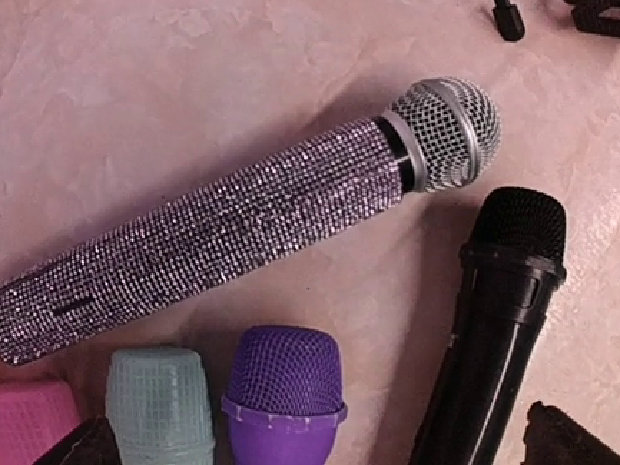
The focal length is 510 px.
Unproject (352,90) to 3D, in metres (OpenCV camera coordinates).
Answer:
(0.021, -0.070, 0.243)

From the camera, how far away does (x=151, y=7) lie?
23.6 centimetres

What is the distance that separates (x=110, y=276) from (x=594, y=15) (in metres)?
0.28

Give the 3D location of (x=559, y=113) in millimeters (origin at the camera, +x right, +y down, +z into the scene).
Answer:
(141, -65, 256)

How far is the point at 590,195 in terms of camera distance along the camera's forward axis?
0.25 metres

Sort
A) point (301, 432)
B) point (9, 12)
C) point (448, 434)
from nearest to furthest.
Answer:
point (301, 432)
point (448, 434)
point (9, 12)

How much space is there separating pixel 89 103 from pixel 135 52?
0.114 ft

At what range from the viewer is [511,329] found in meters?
0.19

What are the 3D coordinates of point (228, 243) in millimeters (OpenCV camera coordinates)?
(-31, 4, 189)

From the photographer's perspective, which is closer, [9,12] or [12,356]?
[12,356]

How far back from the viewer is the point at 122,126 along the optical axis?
227 mm

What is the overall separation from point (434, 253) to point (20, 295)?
184 millimetres

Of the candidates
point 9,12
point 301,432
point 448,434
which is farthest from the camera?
point 9,12

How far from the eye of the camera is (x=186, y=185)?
0.748ft

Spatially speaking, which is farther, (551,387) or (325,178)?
(551,387)

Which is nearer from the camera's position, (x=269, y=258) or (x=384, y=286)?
(x=269, y=258)

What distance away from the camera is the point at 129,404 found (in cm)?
17.3

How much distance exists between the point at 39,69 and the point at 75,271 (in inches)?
4.64

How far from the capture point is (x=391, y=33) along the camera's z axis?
25.0 cm

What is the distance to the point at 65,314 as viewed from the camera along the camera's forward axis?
0.18m

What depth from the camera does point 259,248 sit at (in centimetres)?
19.4

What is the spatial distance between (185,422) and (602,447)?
14.6 centimetres

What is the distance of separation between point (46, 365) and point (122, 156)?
10.5cm
